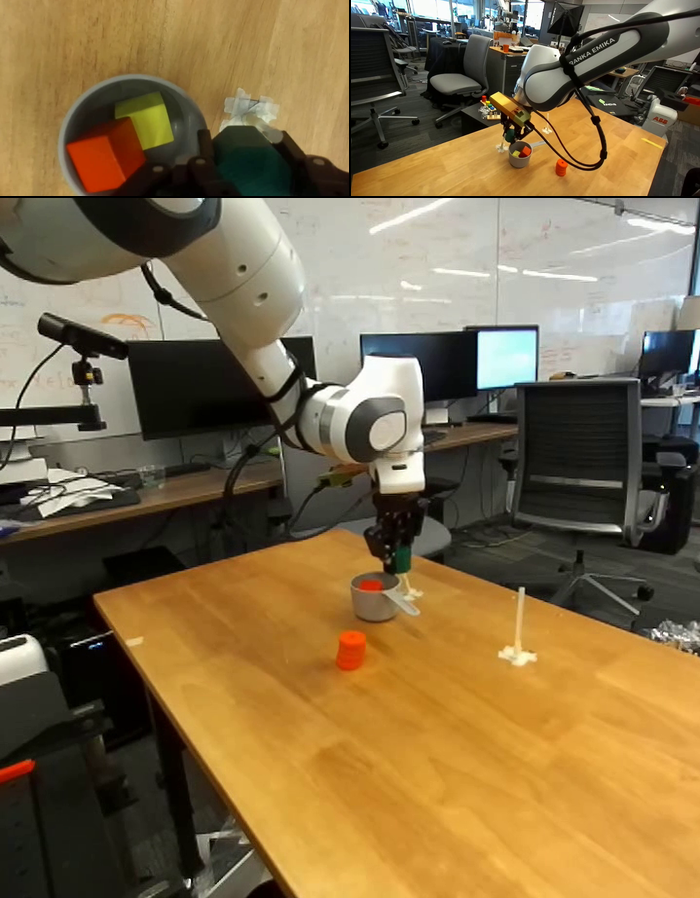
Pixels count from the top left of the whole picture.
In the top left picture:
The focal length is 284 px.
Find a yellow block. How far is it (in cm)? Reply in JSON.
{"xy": [153, 126], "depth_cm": 18.7}
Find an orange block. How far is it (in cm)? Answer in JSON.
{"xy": [97, 164], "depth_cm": 15.0}
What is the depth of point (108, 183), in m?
0.15
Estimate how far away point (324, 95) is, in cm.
24.6
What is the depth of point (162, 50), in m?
0.21
